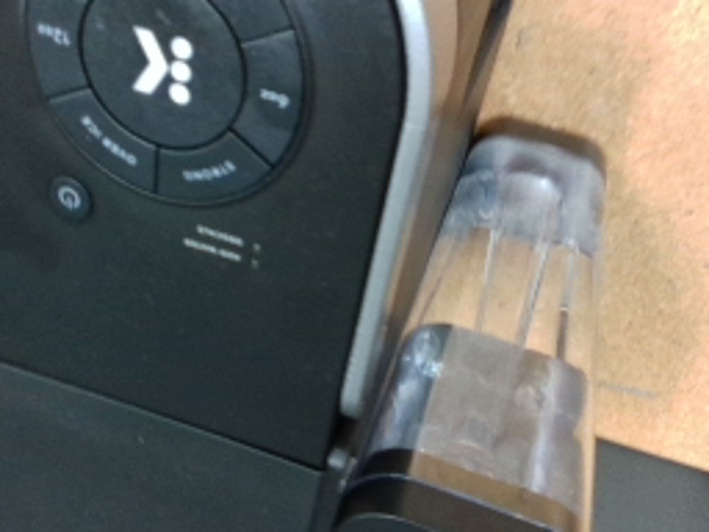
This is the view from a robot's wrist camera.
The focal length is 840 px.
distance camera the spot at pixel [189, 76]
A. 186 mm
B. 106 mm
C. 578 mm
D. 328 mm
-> A.
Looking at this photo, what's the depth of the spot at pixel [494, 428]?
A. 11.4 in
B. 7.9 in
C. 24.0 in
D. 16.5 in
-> A.
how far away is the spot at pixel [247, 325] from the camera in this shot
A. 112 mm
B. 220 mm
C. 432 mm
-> B.
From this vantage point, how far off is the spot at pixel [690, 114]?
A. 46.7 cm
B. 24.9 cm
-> A.
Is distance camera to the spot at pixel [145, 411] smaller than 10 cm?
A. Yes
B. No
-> B.
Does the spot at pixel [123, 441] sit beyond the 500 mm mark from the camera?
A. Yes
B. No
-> B.
